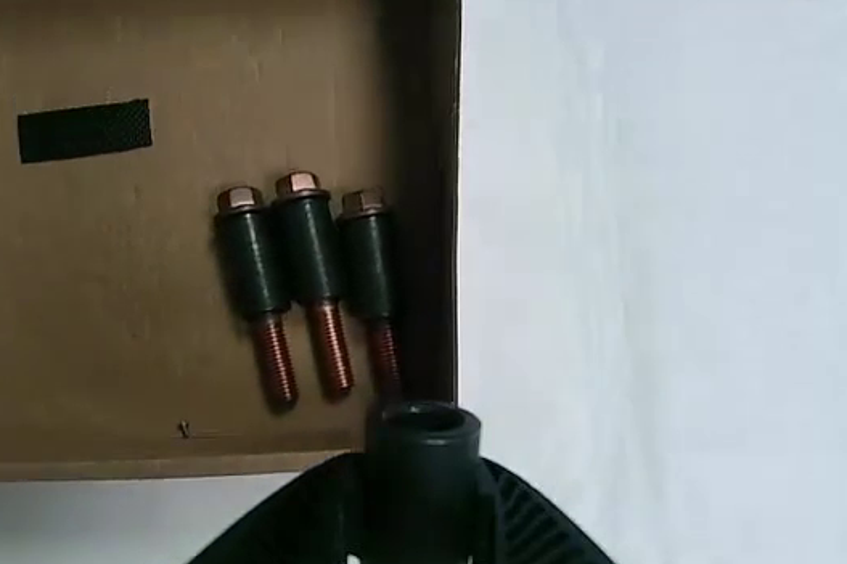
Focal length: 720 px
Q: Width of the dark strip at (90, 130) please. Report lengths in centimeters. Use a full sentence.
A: Width-wise, the dark strip at (90, 130) comes in at 1.7 centimeters.
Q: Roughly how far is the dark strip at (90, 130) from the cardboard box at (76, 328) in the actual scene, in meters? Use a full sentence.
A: Measured point to point, the dark strip at (90, 130) and the cardboard box at (76, 328) are 0.070 meters apart.
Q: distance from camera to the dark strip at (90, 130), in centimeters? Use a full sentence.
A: The range from the camera to the dark strip at (90, 130) is 25.9 centimeters.
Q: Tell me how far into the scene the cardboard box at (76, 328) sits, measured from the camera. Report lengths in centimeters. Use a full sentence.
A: From where the picture was taken, the cardboard box at (76, 328) is about 25.8 centimeters away.
